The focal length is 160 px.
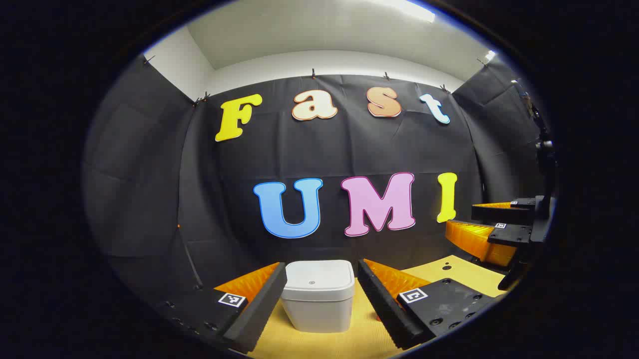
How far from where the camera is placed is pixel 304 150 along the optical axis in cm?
72.2

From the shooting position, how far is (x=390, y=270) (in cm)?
10.8

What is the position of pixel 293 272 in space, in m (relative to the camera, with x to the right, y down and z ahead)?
(-0.076, 0.296, 0.394)

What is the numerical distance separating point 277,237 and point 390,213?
556 millimetres

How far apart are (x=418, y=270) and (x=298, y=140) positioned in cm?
102.7

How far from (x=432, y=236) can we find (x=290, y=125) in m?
1.010

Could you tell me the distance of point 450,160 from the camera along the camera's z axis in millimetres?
672

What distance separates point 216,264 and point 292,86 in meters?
1.260

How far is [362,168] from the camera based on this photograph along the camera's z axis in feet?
2.303

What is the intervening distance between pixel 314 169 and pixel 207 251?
794mm

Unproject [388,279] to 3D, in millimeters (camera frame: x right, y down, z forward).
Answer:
(54, 85, 95)

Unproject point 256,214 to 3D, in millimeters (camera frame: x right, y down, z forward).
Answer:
(-307, 168, 723)

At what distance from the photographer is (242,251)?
29.40 inches

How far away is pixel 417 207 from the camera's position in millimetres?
676

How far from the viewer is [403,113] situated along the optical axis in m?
0.703

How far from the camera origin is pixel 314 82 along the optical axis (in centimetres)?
75.4

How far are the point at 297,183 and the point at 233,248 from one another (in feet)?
1.867

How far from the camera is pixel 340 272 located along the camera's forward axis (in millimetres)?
379
